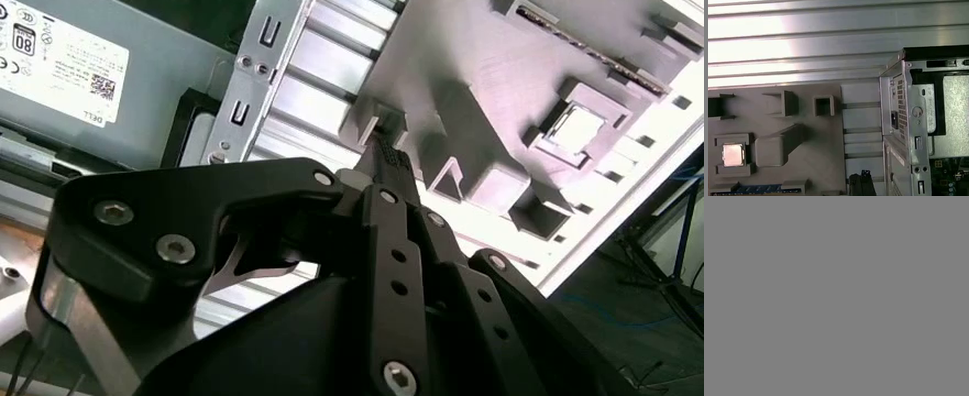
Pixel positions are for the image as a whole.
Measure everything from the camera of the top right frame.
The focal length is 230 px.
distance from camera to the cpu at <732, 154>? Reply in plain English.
That's 36.0 cm.
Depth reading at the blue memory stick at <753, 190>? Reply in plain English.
The depth is 35.6 cm.
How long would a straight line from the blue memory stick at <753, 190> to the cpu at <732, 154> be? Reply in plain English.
6.2 cm or so.
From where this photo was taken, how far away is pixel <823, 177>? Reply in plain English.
36.8 cm from the camera.
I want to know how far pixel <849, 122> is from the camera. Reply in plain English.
It's 37.2 cm away.
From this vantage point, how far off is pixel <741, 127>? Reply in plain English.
The depth is 37.4 cm.
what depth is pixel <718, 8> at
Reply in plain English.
Somewhere near 38.6 cm.
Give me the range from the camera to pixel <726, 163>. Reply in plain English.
That's 36.0 cm.
